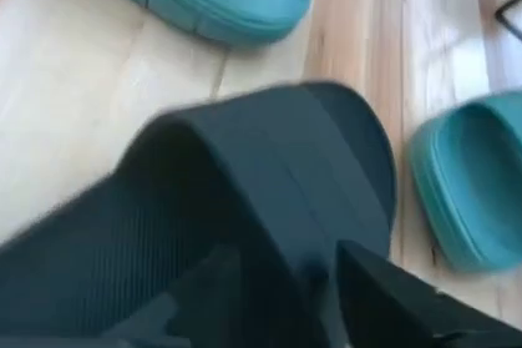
How far are the fingers' ends from the black slide near 283,181?
=> About 2.3 cm.
